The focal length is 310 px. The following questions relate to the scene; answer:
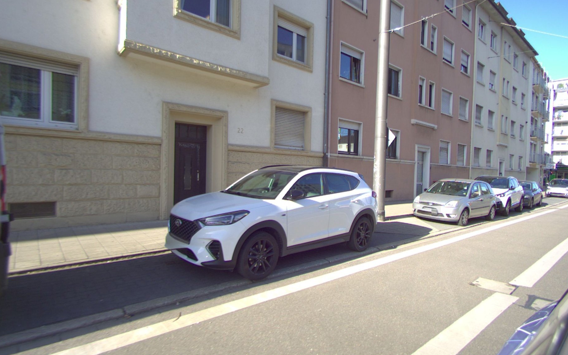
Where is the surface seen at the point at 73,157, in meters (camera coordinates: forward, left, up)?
(6.87, 4.73, 0.44)

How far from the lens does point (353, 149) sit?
46.4 ft

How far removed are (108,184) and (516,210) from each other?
1657 cm

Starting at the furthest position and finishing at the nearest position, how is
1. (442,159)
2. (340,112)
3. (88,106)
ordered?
1. (442,159)
2. (340,112)
3. (88,106)

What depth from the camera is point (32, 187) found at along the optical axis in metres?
6.40

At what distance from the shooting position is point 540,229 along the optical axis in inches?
364

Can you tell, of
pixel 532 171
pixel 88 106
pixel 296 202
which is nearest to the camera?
pixel 296 202

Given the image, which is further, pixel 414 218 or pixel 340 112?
pixel 340 112

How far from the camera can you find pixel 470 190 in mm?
10431

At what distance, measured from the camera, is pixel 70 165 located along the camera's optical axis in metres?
6.84

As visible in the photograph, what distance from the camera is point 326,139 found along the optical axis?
1223 centimetres

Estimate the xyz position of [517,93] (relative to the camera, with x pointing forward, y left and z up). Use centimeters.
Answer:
(2991, -2257, 784)

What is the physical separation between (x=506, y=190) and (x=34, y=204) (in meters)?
15.9

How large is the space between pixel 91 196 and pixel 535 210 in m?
18.7

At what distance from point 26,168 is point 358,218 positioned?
22.7 feet

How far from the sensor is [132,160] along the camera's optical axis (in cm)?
766

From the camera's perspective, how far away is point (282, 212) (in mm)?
4699

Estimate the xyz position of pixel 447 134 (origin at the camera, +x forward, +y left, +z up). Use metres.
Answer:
(19.66, -10.42, 2.64)

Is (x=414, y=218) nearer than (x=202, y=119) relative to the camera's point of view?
No

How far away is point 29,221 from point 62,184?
0.92 metres

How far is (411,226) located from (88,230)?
8319mm

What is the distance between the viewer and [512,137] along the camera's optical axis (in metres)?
28.6
